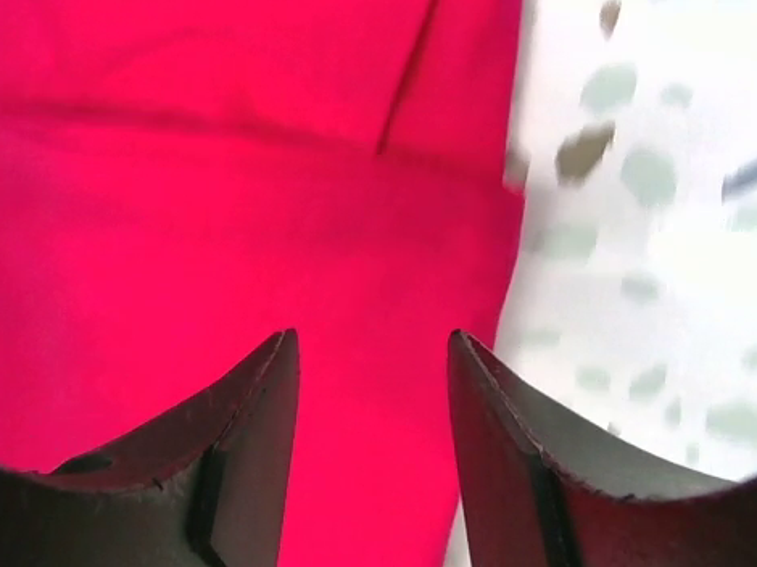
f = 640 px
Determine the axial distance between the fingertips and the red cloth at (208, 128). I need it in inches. The red cloth at (208, 128) is 3.4 in ahead.
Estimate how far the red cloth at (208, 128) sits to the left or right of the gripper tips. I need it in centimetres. Just about 5.4 cm left.
